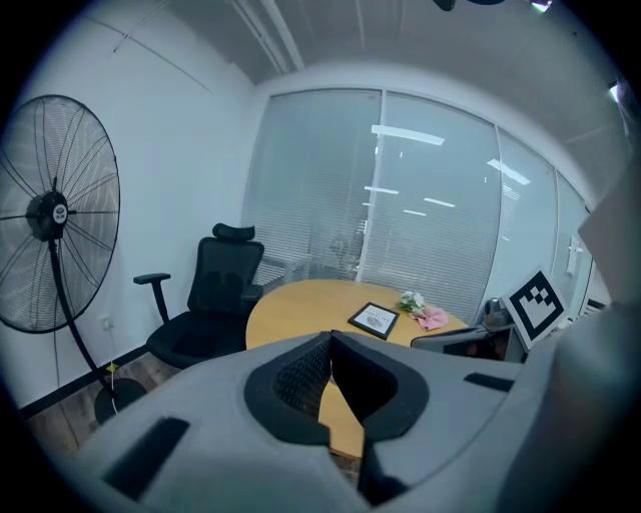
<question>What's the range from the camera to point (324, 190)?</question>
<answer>106.0 cm</answer>
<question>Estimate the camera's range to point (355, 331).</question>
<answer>47.6 cm</answer>
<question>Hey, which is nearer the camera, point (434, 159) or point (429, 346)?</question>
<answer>point (429, 346)</answer>
